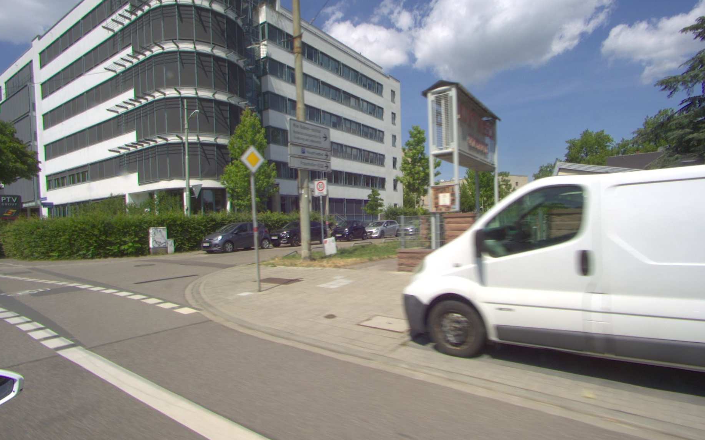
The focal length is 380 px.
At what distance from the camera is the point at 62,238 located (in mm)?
17656

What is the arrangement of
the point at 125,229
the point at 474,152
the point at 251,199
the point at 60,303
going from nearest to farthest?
the point at 60,303 → the point at 474,152 → the point at 125,229 → the point at 251,199

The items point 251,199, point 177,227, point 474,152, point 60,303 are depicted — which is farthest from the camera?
point 251,199

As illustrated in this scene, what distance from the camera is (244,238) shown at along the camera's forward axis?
1959cm

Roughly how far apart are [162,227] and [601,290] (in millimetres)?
20007

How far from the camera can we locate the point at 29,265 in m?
16.2

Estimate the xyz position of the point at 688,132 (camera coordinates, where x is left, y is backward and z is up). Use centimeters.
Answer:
(-3971, -4424, 991)

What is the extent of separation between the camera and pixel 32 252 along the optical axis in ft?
61.8

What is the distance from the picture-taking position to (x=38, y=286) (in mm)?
9958

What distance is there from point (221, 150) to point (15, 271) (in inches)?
615

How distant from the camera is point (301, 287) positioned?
8539 millimetres

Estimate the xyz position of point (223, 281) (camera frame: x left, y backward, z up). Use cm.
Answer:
(330, -967, -152)

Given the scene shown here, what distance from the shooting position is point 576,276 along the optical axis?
353cm

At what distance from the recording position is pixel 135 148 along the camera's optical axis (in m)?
29.2

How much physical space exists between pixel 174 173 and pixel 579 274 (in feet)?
91.9

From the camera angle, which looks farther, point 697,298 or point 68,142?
point 68,142

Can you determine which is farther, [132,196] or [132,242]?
[132,196]

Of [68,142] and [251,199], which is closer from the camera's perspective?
[251,199]

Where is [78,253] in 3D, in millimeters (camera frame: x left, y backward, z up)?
(13037, -18057, -1560)

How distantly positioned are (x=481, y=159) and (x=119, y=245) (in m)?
17.0

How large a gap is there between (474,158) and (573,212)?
742cm

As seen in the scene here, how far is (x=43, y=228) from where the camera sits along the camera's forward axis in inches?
717

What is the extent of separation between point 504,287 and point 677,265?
1406mm
